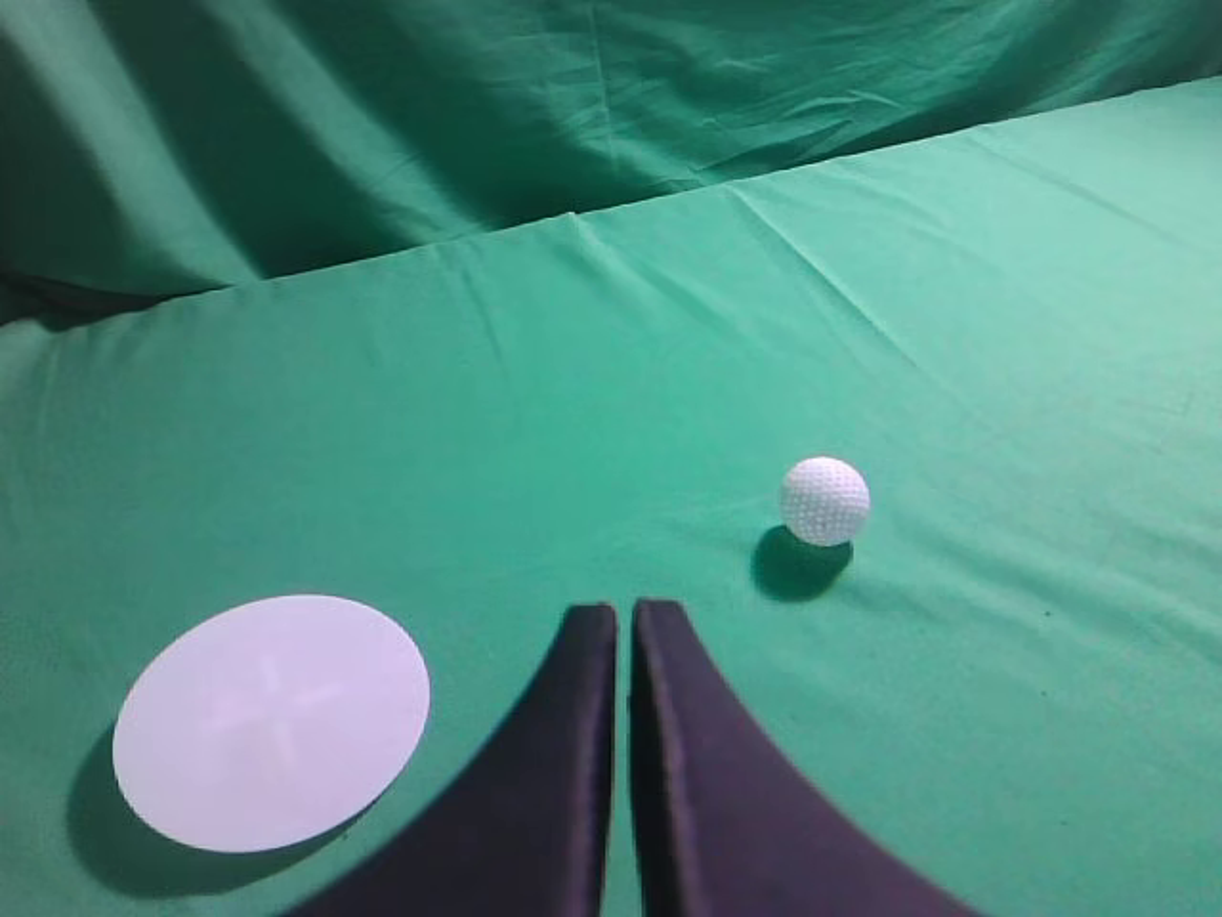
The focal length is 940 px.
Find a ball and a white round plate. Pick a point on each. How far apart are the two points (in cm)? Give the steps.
Ball: at (825, 495), depth ≈ 41.1 cm
White round plate: at (273, 721), depth ≈ 37.7 cm
Gap across the image ≈ 24.4 cm
Depth gap = 41.1 - 37.7 = 3.4 cm
Straight-line distance = sqrt(gap across the image^2 + depth gap^2) = sqrt(24.4^2 + 3.4^2) = 24.6 cm
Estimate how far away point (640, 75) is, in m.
0.750
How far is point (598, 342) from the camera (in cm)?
59.4
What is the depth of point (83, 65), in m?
0.612
